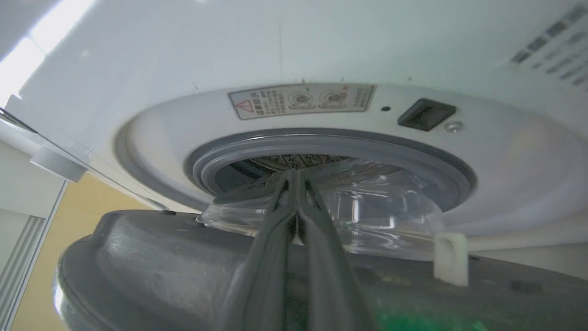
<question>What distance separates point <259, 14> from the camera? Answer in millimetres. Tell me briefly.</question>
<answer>Along the camera's viewing axis, point <259, 14> is 65 millimetres out.</answer>
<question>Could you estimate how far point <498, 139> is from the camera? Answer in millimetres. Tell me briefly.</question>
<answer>In this image, the depth of point <498, 139> is roughly 136 millimetres.</answer>
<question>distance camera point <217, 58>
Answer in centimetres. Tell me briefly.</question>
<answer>The distance between the lens and point <217, 58> is 8.0 centimetres.</answer>
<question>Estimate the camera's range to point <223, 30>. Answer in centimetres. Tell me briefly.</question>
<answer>The z-distance from the camera to point <223, 30> is 7.0 centimetres.</answer>
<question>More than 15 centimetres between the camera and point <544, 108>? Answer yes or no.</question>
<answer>No</answer>
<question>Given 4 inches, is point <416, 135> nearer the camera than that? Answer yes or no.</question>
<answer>No</answer>
